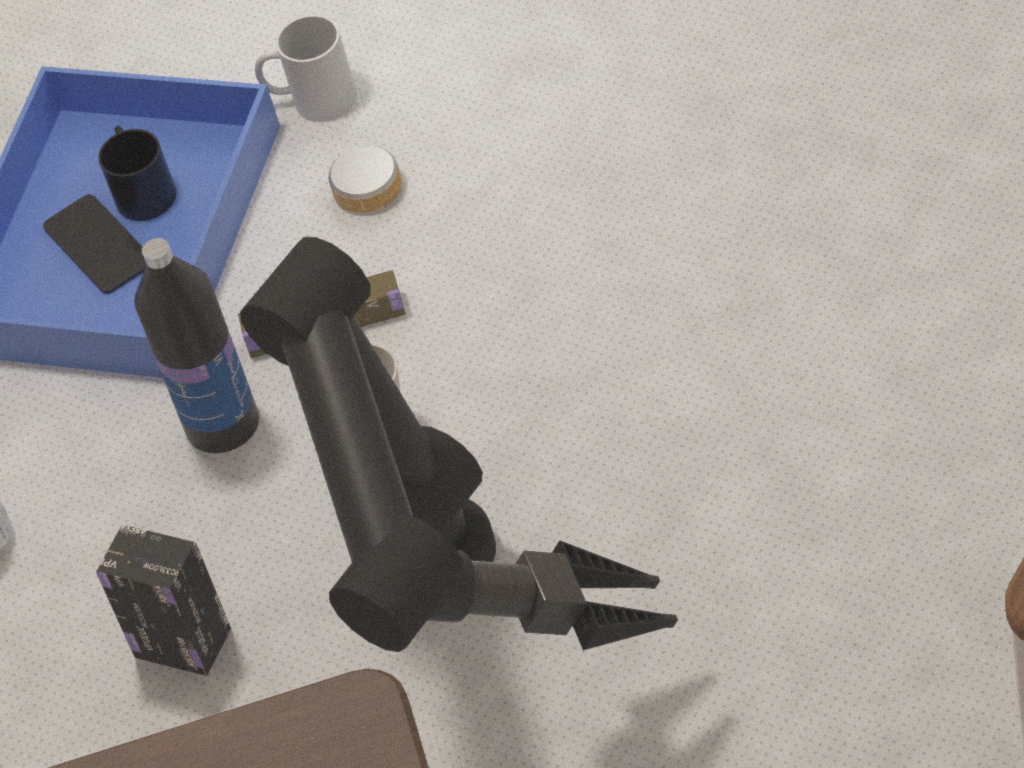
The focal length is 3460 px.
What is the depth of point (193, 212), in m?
4.19
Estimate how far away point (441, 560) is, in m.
3.39
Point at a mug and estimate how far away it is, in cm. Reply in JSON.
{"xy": [137, 174], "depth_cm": 413.3}
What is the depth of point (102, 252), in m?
4.16
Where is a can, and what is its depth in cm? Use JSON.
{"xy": [365, 179], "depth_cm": 413.2}
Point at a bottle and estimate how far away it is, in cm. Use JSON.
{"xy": [194, 351], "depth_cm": 381.4}
